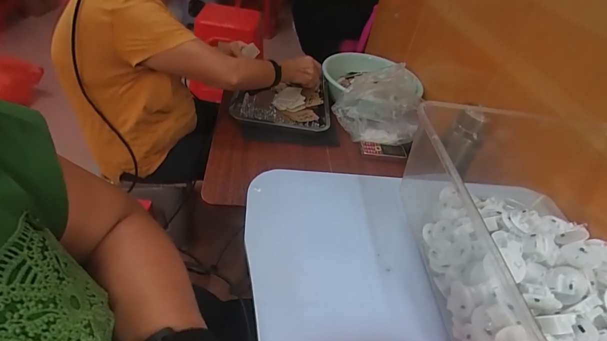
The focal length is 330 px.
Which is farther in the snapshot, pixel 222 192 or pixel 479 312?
pixel 222 192

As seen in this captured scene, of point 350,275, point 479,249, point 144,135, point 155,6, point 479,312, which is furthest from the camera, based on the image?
point 144,135

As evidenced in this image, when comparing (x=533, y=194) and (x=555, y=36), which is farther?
(x=555, y=36)

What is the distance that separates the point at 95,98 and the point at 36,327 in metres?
0.699

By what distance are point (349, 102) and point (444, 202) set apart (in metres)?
0.465

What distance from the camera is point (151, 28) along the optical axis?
60.9 cm

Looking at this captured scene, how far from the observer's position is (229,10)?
1.443 metres

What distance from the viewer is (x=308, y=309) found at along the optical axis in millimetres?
355

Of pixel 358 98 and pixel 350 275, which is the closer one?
pixel 350 275

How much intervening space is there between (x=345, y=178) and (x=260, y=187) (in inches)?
5.21

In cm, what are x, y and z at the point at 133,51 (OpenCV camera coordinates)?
(-33.4, -23.4, 65.1)

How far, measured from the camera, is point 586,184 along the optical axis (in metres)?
0.520

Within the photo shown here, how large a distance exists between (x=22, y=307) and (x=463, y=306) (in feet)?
1.107

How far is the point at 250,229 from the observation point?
16.21 inches

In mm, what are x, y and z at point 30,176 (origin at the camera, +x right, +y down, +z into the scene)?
(-174, 4, 212)

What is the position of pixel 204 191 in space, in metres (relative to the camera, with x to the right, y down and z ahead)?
(-0.199, 0.043, 0.665)

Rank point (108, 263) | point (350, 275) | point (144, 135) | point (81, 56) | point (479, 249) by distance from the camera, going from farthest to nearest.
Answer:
1. point (144, 135)
2. point (81, 56)
3. point (350, 275)
4. point (479, 249)
5. point (108, 263)

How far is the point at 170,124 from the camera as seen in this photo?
0.837 metres

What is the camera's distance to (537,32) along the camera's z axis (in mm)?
729

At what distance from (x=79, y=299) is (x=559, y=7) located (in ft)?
2.964

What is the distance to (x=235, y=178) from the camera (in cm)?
68.8

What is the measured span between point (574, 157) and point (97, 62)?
0.883m

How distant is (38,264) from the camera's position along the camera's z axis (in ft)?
0.588
